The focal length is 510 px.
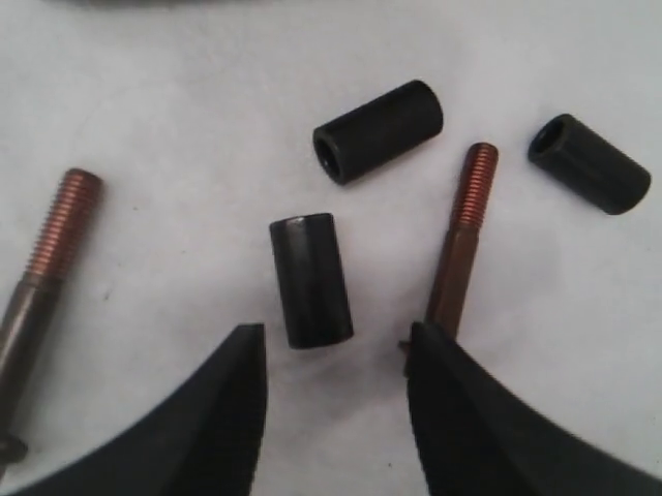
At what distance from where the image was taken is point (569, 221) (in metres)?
0.170

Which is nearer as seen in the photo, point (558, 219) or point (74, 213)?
point (74, 213)

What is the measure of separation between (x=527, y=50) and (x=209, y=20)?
104 millimetres

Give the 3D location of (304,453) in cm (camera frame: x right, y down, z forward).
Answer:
(-0.8, 6.3, 14.3)

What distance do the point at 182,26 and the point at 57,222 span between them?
0.210 ft

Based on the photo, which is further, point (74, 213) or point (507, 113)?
point (507, 113)

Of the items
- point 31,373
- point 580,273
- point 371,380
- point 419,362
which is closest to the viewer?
point 419,362

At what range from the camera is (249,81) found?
14.9 cm

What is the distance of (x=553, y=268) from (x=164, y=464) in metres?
0.139

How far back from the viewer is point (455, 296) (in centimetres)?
14.9

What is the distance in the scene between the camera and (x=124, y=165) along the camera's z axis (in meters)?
0.138

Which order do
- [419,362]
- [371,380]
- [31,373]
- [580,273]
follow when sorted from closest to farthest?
[419,362]
[31,373]
[371,380]
[580,273]

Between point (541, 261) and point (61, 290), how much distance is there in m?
0.141

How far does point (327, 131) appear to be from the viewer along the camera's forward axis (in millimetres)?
140

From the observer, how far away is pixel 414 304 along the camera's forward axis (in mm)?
155

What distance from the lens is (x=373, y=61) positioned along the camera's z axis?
15.9cm

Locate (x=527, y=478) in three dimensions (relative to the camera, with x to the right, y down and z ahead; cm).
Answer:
(2.3, 3.0, 6.1)

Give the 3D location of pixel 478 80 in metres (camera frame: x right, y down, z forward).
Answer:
(0.048, -0.048, 0.167)

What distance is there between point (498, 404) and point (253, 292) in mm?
79

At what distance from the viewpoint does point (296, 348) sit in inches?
5.34

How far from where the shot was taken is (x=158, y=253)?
0.138 m

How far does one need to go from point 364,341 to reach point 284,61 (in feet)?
0.283
